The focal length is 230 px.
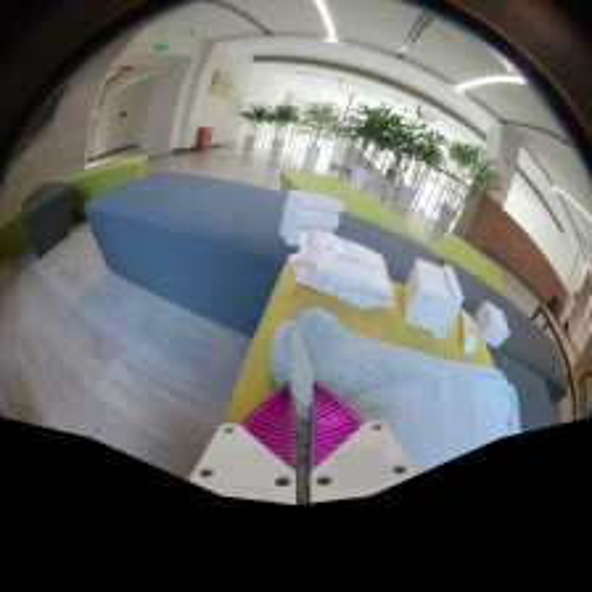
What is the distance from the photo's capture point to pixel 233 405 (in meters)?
0.190

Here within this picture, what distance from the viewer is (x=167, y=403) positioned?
50.5cm

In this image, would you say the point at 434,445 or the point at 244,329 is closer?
the point at 434,445

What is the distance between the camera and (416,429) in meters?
0.163

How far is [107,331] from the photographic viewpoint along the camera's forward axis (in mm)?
587

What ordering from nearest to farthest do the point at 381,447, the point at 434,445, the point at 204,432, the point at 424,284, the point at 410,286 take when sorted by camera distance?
the point at 381,447
the point at 434,445
the point at 424,284
the point at 410,286
the point at 204,432

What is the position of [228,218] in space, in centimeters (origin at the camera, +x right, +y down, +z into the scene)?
(-17.4, -19.9, 55.4)

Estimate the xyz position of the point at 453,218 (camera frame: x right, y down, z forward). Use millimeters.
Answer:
(3042, -1503, 3527)

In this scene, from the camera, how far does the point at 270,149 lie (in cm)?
548.1

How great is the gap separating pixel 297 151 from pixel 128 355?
631.2 cm

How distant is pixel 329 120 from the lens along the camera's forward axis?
4644mm

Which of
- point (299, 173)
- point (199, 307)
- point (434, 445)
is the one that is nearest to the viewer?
point (434, 445)

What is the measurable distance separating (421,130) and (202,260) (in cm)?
420.8

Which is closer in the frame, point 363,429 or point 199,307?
point 363,429

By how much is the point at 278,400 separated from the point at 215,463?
6.4 cm

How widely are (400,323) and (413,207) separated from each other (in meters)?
4.881

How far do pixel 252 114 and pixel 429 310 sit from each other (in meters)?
6.890

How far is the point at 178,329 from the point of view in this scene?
70.0 centimetres

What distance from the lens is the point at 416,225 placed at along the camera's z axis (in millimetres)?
2875

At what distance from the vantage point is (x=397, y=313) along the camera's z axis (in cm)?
32.2

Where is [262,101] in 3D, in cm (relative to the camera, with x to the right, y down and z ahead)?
(-95.1, -551.1, 474.0)

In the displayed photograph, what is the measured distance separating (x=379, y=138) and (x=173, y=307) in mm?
3889

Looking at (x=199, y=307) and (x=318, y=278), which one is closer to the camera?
(x=318, y=278)
